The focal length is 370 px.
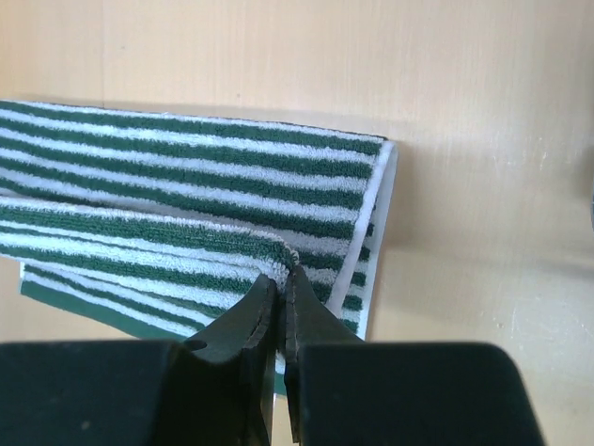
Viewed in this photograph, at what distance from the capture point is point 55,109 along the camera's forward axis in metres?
0.30

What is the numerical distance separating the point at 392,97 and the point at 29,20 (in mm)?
322

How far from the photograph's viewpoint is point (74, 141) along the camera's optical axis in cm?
29.5

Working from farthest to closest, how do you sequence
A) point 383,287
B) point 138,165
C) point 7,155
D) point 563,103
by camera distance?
point 7,155 > point 138,165 > point 383,287 > point 563,103

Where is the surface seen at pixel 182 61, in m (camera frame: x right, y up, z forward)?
(-0.082, 0.115, 0.265)

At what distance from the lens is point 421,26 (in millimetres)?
203

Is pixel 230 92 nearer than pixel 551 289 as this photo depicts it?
No

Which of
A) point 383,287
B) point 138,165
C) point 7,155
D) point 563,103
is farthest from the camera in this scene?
point 7,155

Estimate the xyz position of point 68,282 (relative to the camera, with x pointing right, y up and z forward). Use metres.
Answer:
(-0.205, -0.054, 0.330)

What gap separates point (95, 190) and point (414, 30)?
247 mm

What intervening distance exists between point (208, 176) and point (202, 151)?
1.8cm

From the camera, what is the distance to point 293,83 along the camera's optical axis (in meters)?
0.23

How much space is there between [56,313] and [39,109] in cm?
19.0

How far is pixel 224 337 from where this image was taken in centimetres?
7.9

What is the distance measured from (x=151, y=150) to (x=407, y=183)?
7.04 inches

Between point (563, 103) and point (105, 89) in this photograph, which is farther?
point (105, 89)

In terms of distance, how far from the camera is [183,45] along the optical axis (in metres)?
0.26

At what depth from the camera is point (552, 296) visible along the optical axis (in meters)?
0.19

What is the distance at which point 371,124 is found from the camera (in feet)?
0.72

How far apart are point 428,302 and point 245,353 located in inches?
6.98

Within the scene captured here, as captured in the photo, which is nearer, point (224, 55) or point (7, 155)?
point (224, 55)

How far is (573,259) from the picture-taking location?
0.19 metres

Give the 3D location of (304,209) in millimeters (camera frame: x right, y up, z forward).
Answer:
(4, 8, 221)
